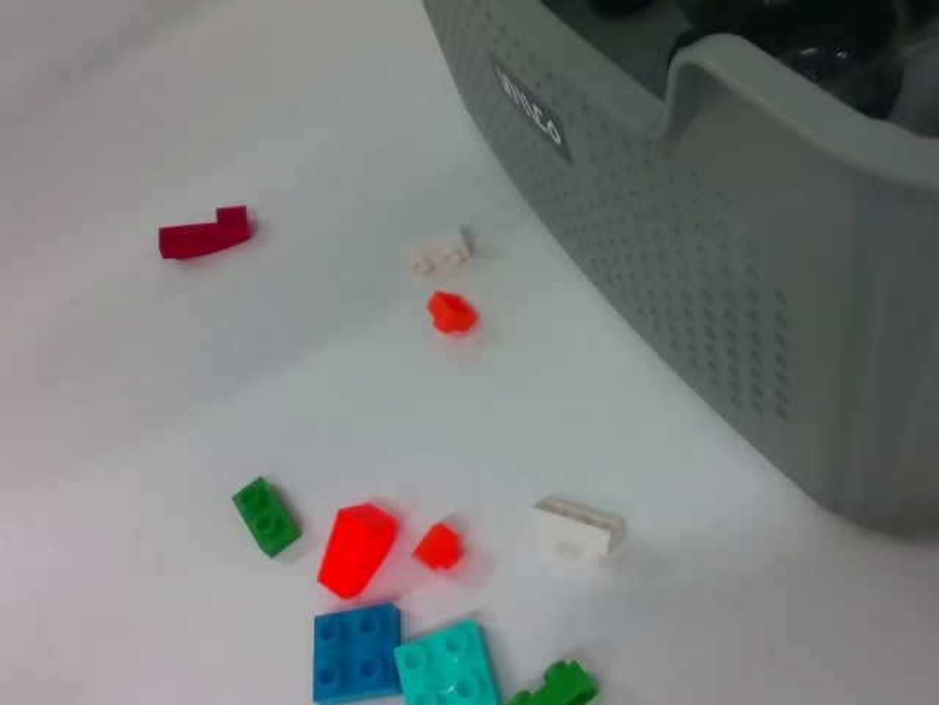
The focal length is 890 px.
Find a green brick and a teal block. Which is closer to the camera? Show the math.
Green brick: pixel (261, 510), depth ~ 37.5 cm
Teal block: pixel (445, 669), depth ~ 31.5 cm
Depths: 31.5 < 37.5
Closer to the camera: teal block
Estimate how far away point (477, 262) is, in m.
0.42
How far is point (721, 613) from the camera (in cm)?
30.7
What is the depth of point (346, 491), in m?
0.38
